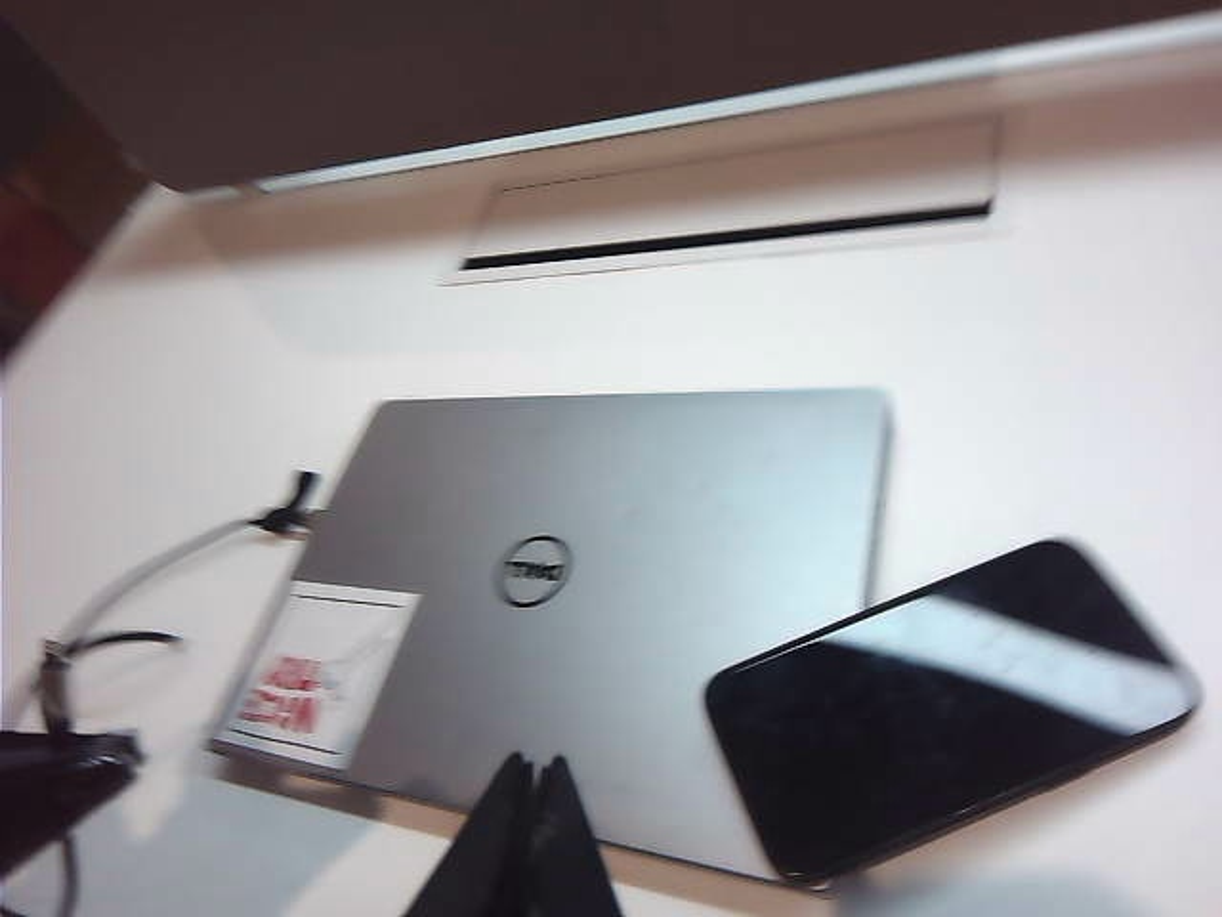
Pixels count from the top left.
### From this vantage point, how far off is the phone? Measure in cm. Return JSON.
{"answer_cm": 32.1}

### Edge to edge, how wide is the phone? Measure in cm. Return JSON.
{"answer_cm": 8.3}

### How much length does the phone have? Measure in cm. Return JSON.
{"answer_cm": 16.2}

